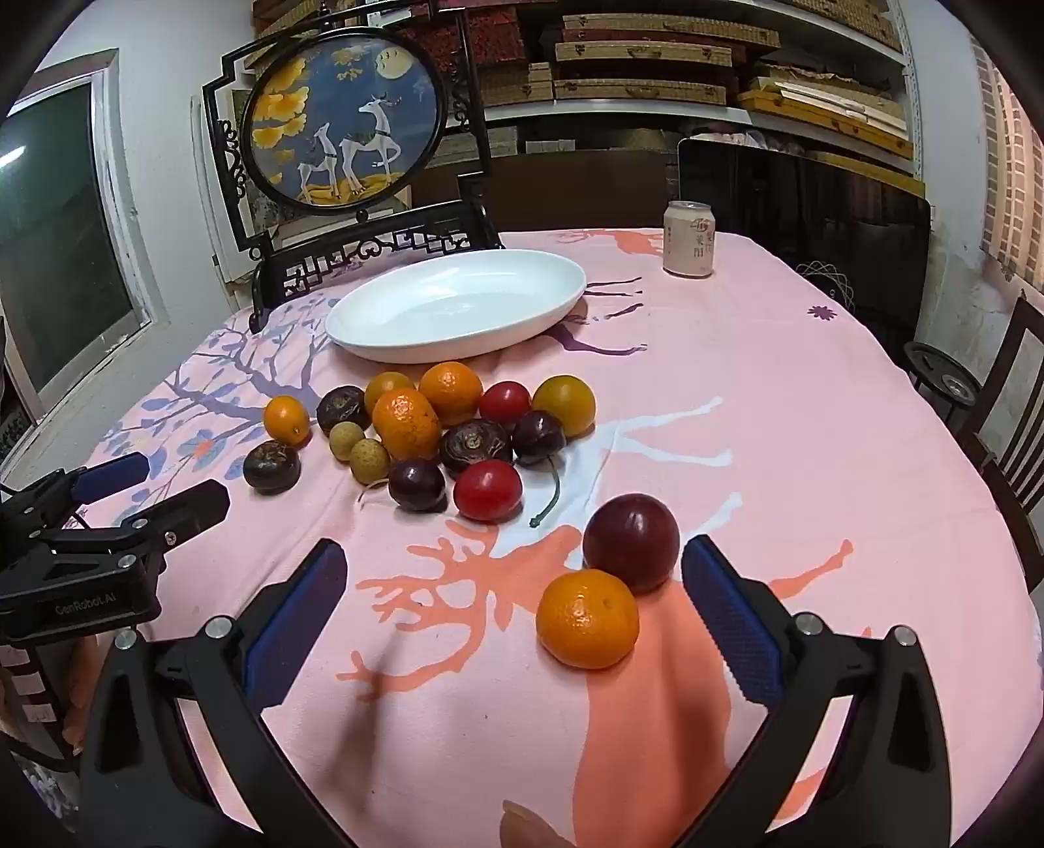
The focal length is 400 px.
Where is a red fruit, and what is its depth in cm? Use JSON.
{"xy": [487, 493], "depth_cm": 18.5}
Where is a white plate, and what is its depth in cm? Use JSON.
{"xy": [476, 301], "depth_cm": 41.5}
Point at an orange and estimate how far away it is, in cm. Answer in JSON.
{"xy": [588, 610], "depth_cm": 12.5}
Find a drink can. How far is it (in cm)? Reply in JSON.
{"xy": [686, 222], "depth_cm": 39.5}
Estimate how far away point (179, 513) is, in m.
0.109
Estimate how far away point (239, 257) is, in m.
1.168
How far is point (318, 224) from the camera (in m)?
1.237
